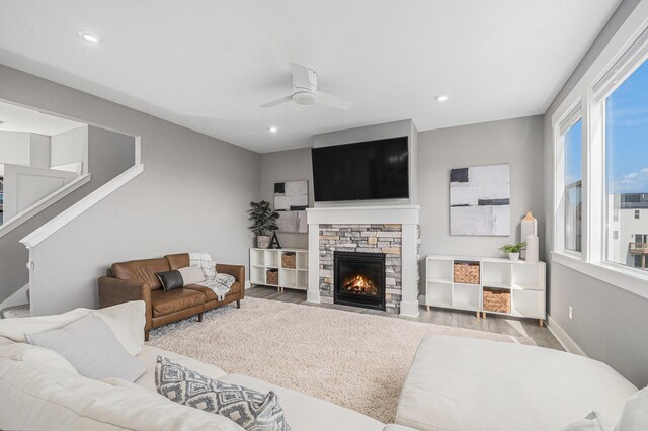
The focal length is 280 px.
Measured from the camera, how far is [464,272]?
12.8 ft

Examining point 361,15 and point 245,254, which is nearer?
point 361,15

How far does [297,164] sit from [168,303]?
340cm

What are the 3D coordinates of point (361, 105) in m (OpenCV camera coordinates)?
(0.48, -1.39, 3.59)

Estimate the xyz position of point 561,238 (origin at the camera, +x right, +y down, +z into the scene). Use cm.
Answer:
(277, 27, 332)

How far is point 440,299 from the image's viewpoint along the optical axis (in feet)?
13.7

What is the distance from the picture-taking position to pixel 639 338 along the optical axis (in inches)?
66.8

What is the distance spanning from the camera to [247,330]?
10.9 ft

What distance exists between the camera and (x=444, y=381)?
1.44 metres

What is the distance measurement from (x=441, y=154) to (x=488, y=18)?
250 centimetres

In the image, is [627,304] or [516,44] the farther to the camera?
[516,44]

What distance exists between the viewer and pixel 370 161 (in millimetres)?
4223

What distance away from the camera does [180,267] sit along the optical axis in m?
3.95

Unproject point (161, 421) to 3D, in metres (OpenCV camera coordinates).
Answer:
(-0.34, 0.43, 0.60)

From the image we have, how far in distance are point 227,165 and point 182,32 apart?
3.10m

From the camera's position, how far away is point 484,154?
164 inches

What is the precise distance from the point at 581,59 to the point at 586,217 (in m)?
1.42

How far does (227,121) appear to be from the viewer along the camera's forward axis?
13.7 feet

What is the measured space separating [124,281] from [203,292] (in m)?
0.85

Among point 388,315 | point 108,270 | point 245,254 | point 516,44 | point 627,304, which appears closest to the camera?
point 627,304

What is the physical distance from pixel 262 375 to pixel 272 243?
11.5 ft

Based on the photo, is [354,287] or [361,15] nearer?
[361,15]

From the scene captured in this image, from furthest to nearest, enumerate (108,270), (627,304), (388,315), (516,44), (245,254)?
1. (245,254)
2. (388,315)
3. (108,270)
4. (516,44)
5. (627,304)
